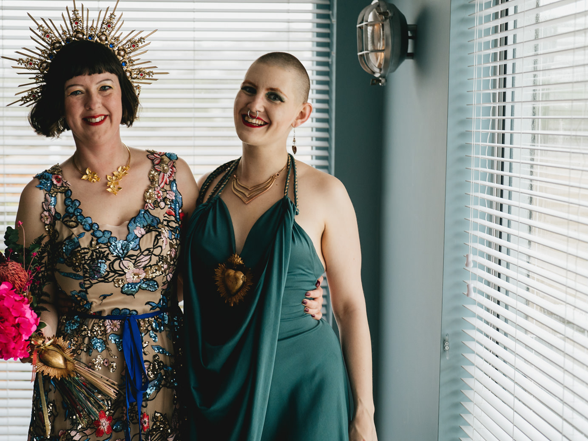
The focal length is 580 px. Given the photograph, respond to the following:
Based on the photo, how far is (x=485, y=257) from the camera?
76.4 inches

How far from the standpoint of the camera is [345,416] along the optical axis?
168 cm

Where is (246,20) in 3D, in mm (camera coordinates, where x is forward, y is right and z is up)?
(2690, -221, 928)

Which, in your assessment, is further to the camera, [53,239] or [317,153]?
[317,153]

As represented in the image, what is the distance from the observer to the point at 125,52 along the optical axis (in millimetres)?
1811

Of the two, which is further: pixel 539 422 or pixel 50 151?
pixel 50 151

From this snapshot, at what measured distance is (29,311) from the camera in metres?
1.43

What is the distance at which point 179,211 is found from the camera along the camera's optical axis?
1792 mm

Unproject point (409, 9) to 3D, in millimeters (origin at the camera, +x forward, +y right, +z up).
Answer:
(2287, 442, 815)

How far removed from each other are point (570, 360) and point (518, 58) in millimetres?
793

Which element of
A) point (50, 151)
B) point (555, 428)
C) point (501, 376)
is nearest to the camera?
point (555, 428)

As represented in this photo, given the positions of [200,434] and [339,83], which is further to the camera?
[339,83]

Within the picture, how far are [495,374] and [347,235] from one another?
1.99 feet

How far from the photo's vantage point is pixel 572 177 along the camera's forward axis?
4.82ft

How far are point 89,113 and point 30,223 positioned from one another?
1.24 ft

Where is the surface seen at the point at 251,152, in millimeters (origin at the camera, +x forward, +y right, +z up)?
(1728, -128, 202)

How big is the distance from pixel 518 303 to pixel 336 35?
5.06ft

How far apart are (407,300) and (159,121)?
4.56ft

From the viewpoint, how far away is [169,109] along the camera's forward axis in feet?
8.86

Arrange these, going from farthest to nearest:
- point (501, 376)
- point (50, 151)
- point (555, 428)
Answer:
point (50, 151) → point (501, 376) → point (555, 428)

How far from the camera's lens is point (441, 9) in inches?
77.1

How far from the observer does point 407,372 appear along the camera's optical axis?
2320mm

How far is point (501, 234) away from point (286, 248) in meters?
0.72
